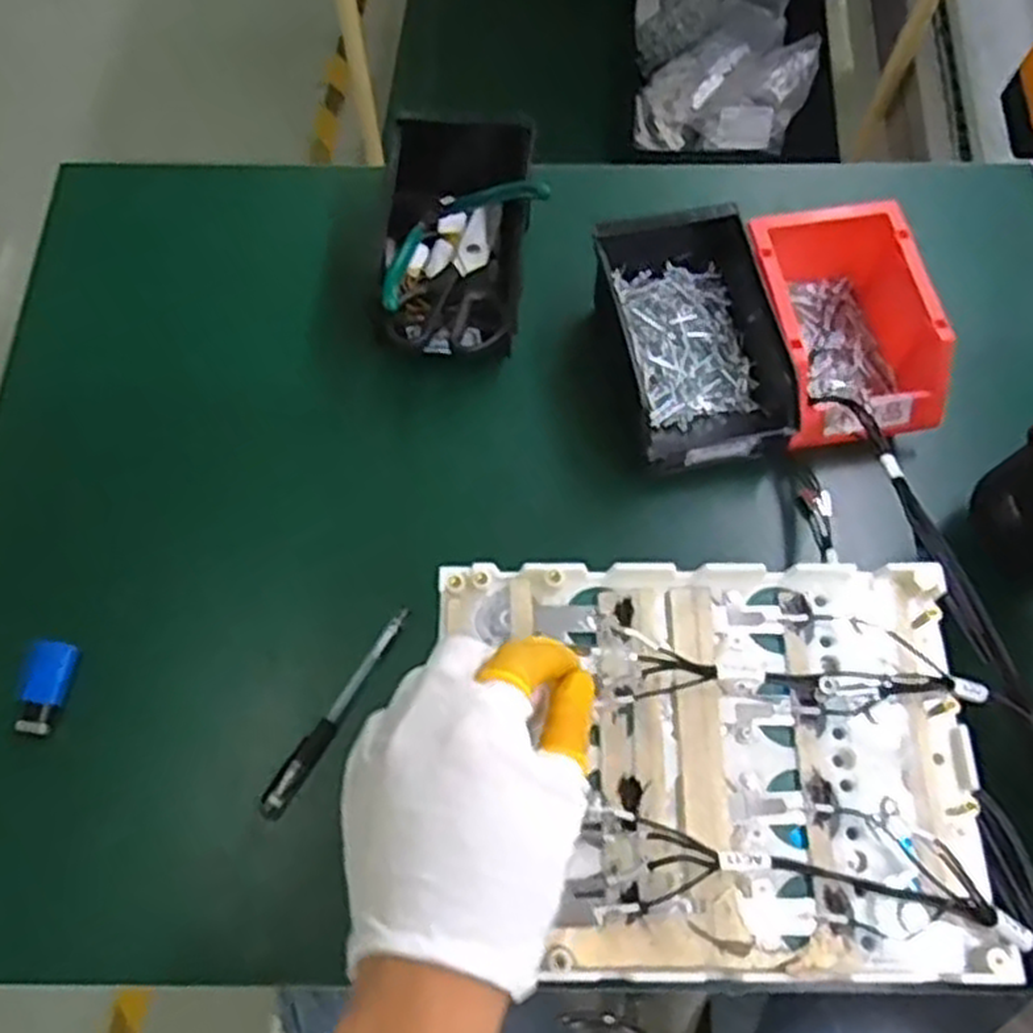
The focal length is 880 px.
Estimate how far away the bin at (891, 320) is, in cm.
61.7
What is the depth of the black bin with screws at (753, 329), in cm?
61.7
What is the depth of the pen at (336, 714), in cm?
53.9
